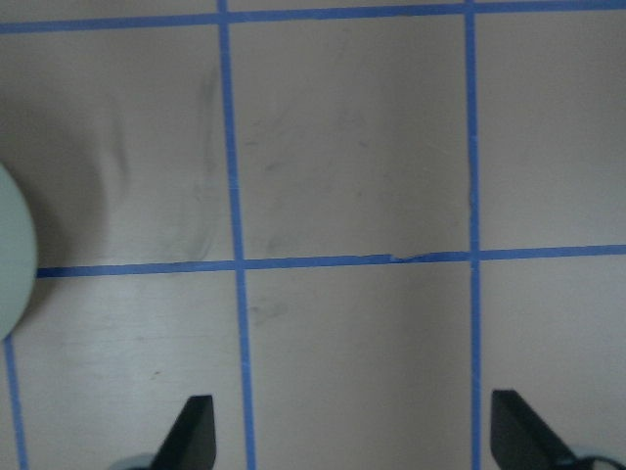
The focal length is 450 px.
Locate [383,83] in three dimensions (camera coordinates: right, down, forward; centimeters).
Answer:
(6.2, -14.3, 43.6)

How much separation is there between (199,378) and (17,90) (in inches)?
12.94

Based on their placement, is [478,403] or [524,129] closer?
[524,129]

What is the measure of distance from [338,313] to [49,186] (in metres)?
0.309

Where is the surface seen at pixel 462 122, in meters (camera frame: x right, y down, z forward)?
(0.140, -0.107, 0.442)

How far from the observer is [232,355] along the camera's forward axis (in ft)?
1.509

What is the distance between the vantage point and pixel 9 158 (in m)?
0.432

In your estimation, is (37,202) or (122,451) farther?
(122,451)

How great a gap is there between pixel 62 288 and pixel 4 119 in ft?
0.557

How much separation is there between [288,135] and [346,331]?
20.5 cm

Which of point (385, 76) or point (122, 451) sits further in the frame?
point (122, 451)

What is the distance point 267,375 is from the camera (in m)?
0.464

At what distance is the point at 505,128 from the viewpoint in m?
0.445

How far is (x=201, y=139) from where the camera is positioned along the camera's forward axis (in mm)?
435

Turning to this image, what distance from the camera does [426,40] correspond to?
1.420 ft

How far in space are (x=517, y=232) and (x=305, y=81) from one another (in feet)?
0.849

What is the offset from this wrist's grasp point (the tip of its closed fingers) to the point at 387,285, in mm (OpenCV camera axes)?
(59, -6, 298)

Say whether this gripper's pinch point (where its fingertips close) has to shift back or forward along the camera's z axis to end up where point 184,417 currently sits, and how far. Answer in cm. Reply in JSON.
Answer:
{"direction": "back", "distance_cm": 3.2}

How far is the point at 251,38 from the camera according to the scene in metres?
0.427

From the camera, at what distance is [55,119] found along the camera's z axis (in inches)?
16.89

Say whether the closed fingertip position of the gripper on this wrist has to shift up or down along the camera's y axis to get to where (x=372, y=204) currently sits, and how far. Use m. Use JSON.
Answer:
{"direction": "up", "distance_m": 0.088}

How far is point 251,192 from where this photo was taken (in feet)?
1.452

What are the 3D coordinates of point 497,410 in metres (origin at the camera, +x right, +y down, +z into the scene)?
(0.055, 0.055, 0.140)

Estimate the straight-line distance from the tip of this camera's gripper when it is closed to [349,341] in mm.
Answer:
308

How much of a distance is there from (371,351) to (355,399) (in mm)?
55
